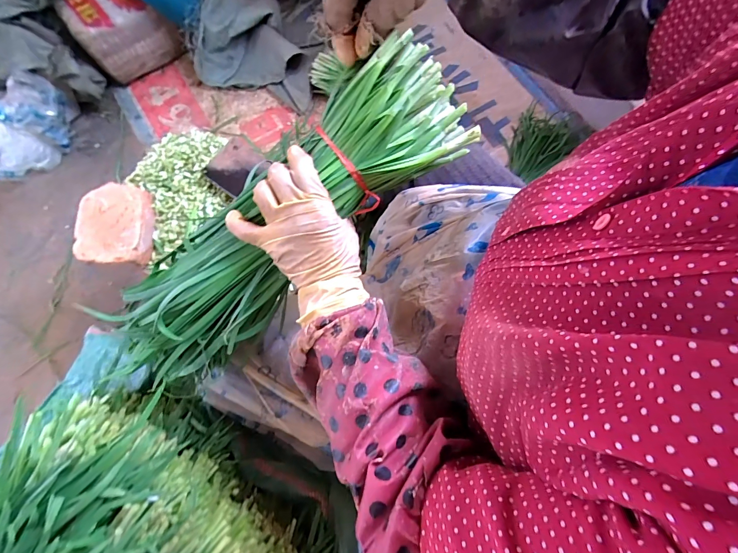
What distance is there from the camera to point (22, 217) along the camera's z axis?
894mm

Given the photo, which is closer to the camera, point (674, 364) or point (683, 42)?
point (674, 364)

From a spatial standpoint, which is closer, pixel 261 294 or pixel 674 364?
pixel 674 364

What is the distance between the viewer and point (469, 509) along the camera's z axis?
0.592 ft

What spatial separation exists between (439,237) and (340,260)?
0.523 feet

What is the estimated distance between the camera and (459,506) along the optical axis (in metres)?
0.185

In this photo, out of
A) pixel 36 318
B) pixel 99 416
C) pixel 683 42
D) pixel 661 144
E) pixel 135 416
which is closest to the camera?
pixel 661 144

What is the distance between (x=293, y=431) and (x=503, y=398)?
266mm

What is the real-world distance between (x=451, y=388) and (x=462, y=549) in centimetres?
14.6

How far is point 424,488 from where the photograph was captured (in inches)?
8.48

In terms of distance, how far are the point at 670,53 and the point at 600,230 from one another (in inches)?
7.55

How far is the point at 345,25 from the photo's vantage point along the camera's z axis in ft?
0.924

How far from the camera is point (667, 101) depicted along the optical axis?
0.217 m

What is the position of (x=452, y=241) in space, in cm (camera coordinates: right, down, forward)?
(9.3, -3.9, 36.8)

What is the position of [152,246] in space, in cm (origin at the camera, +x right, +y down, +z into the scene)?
(-40.3, -5.5, 61.6)

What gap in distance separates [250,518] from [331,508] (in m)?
0.118

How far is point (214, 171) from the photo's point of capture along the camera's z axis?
65.1cm

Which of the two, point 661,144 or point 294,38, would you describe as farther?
point 294,38

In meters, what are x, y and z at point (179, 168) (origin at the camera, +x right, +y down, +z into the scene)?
(-0.375, -0.214, 0.658)

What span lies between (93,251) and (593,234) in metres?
0.711

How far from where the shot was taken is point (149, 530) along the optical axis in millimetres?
303

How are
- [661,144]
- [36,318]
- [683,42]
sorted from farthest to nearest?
[36,318] > [683,42] > [661,144]

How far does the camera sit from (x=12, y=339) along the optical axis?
81.6 cm
